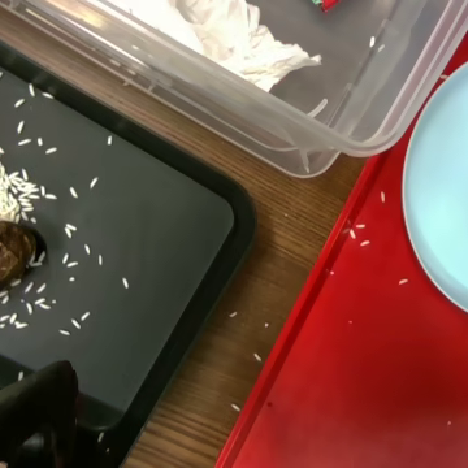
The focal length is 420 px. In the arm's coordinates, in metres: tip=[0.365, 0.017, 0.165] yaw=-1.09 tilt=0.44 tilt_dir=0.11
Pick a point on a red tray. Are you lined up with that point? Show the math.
Red tray: pixel (390, 378)
Where the gripper would land: (239, 275)
Offset right in the picture ≈ 0.103 m
Offset up in the picture ≈ -0.074 m
Picture right, in the arm's axes = (cos(yaw), sin(yaw)) = (cos(-1.09), sin(-1.09)) = (0.462, -0.887)
Picture up, in the arm's axes = (-sin(yaw), cos(yaw)) = (0.887, 0.462)
Move = offset right × picture right + offset up × picture up = 0.103 × (0.462, -0.887) + (-0.074) × (0.887, 0.462) = (-0.018, -0.126) m
Target = tip + move = (0.365, 0.017) + (-0.018, -0.126) = (0.347, -0.109) m
Distance to move = √((-0.018)² + (-0.126)²) = 0.127 m
Lined up (within 0.02 m)? 0.127 ≥ 0.02, so no
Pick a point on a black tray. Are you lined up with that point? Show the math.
Black tray: pixel (150, 226)
Where the gripper would land: (239, 275)
Offset right in the picture ≈ -0.053 m
Offset up in the picture ≈ 0.030 m
Picture right, in the arm's axes = (cos(yaw), sin(yaw)) = (cos(-1.09), sin(-1.09)) = (0.462, -0.887)
Picture up, in the arm's axes = (-sin(yaw), cos(yaw)) = (0.887, 0.462)
Move = offset right × picture right + offset up × picture up = -0.053 × (0.462, -0.887) + 0.030 × (0.887, 0.462) = (0.002, 0.061) m
Target = tip + move = (0.365, 0.017) + (0.002, 0.061) = (0.367, 0.078) m
Distance to move = √(0.002² + 0.061²) = 0.061 m
Lined up (within 0.02 m)? 0.061 ≥ 0.02, so no
